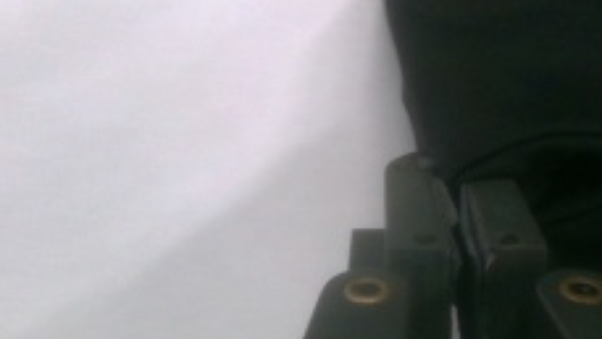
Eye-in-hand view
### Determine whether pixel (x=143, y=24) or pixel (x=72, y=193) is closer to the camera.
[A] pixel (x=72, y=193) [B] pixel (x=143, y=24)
[A]

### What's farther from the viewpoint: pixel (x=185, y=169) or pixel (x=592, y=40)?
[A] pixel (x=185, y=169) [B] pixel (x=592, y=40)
[B]

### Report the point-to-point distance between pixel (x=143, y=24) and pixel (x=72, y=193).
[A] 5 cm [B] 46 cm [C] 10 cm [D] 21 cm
[A]

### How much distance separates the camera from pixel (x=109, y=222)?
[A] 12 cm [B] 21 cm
[A]

